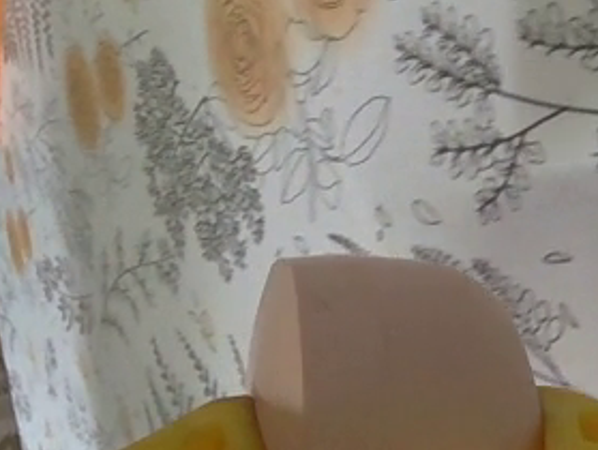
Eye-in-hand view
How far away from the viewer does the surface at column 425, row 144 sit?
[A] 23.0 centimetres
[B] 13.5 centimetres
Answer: [B]
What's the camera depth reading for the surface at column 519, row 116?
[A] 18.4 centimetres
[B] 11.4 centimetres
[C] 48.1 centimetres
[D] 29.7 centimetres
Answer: [B]
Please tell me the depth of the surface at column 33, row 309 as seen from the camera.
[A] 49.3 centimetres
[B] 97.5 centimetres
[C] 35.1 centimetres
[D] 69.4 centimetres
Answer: [A]
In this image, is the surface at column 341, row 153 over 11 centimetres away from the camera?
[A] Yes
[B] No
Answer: [A]
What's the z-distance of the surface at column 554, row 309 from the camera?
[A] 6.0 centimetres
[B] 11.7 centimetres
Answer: [B]
